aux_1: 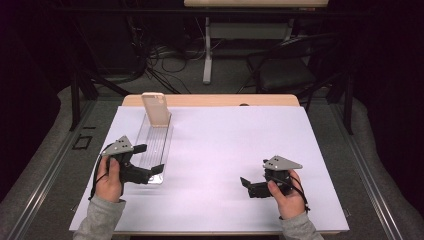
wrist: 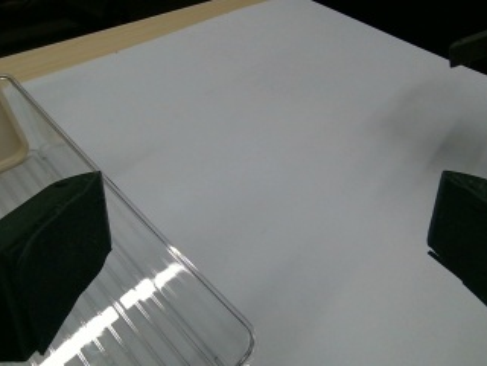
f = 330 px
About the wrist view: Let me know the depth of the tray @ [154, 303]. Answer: That's 215 mm.
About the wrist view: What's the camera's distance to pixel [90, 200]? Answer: 82 mm, roughly.
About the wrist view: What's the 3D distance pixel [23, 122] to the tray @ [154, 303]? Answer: Just about 192 mm.
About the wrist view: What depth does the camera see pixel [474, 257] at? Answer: Roughly 76 mm from the viewpoint.
